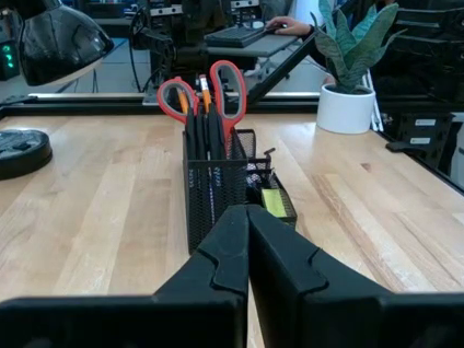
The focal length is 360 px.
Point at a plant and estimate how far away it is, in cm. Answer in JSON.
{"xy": [354, 48], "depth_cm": 60.6}
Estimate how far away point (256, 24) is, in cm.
64.1
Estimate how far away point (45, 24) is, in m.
0.451
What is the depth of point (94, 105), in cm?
75.4
